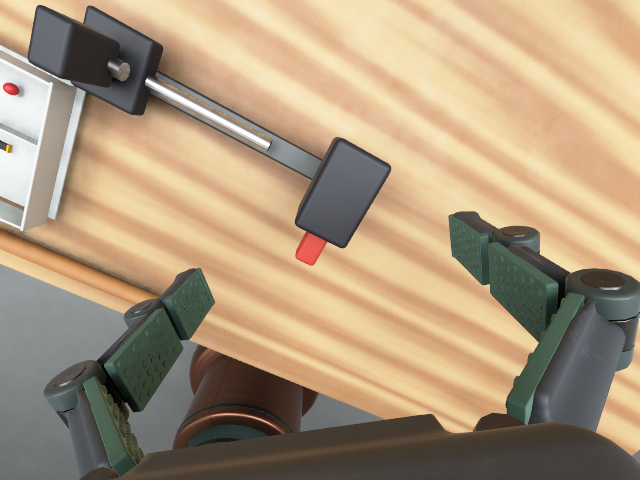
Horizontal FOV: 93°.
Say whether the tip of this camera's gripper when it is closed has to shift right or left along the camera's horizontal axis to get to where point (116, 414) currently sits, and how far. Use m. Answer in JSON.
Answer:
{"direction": "left", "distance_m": 0.059}

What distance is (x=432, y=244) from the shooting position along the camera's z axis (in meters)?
0.379

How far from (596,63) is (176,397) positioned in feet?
5.708

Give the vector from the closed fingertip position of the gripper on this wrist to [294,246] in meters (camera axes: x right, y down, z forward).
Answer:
(-0.034, -0.004, 0.209)

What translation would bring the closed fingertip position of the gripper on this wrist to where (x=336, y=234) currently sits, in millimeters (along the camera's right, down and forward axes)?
(12, -17, 83)

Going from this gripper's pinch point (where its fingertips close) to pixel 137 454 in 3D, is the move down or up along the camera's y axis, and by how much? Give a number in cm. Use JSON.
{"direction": "down", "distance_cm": 4.4}

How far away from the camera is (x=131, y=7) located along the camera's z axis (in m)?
0.295

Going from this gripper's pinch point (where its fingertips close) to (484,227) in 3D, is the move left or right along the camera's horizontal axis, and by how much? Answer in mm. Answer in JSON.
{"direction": "right", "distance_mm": 70}

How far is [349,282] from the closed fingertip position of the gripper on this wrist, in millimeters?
234

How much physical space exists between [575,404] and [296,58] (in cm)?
33.9

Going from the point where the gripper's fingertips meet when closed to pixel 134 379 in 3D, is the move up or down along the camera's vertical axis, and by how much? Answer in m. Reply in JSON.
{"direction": "down", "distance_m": 0.040}

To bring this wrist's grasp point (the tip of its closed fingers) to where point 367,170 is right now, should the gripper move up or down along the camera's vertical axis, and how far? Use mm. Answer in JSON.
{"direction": "up", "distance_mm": 66}

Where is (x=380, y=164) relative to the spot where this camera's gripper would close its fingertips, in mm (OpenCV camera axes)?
(45, -70, 64)

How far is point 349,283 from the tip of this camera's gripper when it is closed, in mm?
234

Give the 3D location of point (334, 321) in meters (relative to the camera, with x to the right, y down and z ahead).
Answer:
(0.020, 0.112, 0.417)

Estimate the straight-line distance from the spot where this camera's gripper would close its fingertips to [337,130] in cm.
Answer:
21.1

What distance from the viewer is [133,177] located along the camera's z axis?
0.350 m

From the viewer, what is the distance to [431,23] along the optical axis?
300 mm

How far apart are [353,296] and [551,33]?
35.3 cm

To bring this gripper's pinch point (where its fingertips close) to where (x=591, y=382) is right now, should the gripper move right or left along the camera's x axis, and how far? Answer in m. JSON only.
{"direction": "right", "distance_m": 0.058}
